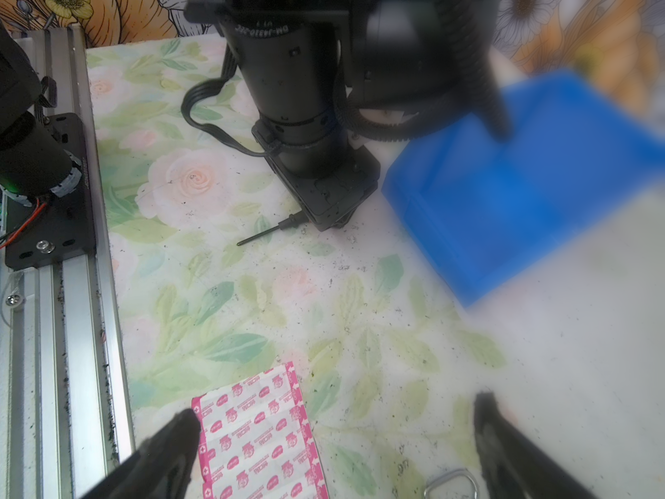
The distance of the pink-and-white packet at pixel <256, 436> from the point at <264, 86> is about 234 millimetres.
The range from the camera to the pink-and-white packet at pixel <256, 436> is 222 millimetres.
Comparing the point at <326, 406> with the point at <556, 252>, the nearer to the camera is the point at <326, 406>.
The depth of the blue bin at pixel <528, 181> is 389 millimetres.
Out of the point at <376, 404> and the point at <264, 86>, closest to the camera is the point at <264, 86>.
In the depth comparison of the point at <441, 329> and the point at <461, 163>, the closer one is the point at <441, 329>.
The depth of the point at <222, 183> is 342 millimetres.
